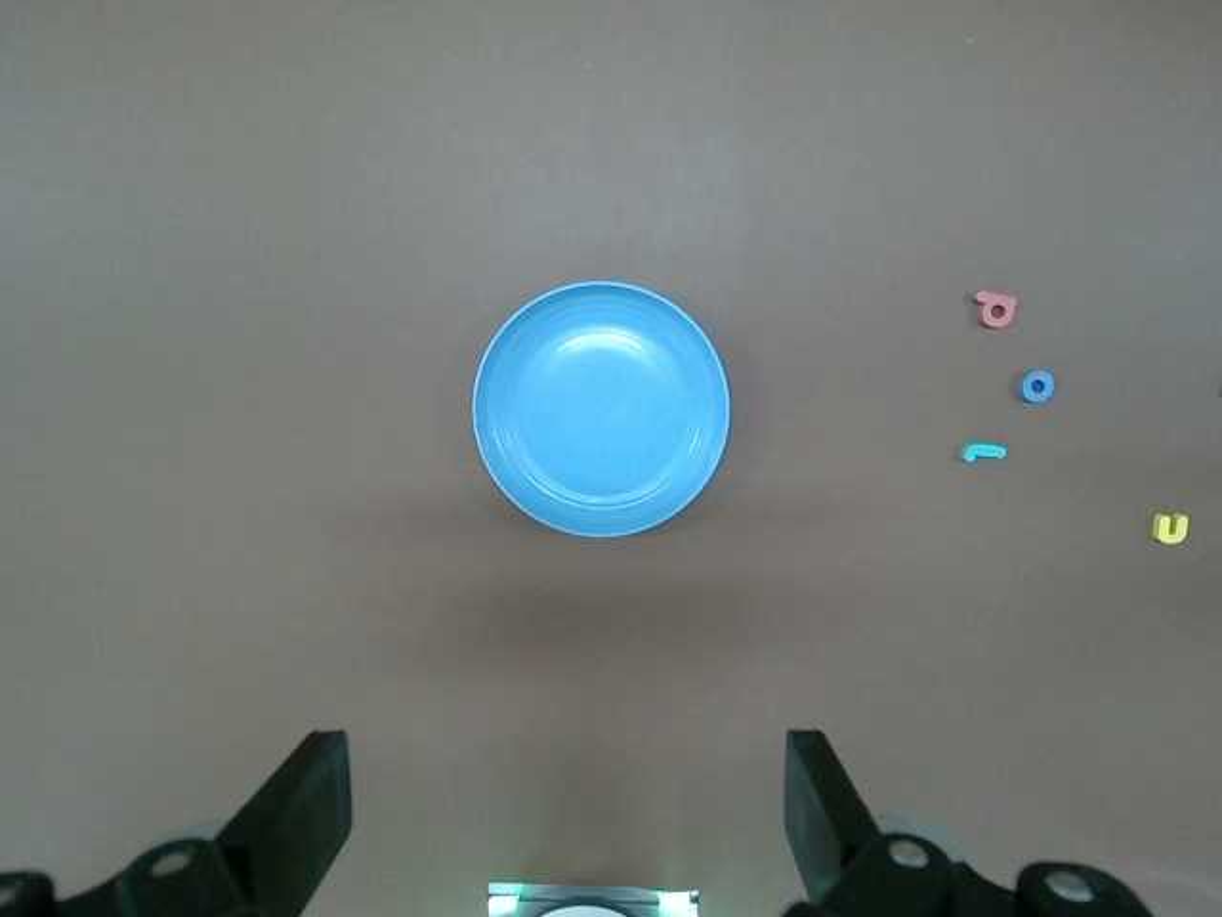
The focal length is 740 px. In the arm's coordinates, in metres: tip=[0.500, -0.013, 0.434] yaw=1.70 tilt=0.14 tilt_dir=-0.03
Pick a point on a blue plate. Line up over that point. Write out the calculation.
Blue plate: pixel (602, 411)
Going straight down, the gripper lands at: (615, 423)
Offset right in the picture ≈ -0.010 m
Offset up in the picture ≈ 0.009 m
Picture right, in the arm's axes = (cos(yaw), sin(yaw)) = (cos(1.70), sin(1.70)) = (-0.129, 0.992)
Picture up, in the arm's axes = (-sin(yaw), cos(yaw)) = (-0.992, -0.129)
Move = offset right × picture right + offset up × picture up = -0.010 × (-0.129, 0.992) + 0.009 × (-0.992, -0.129) = (-0.008, -0.011) m
New position = tip + move = (0.500, -0.013) + (-0.008, -0.011) = (0.492, -0.024) m
Length of the move = √((-0.008)² + (-0.011)²) = 0.014 m
Lined up to begin with (within 0.02 m)? 0.014 < 0.02, so yes
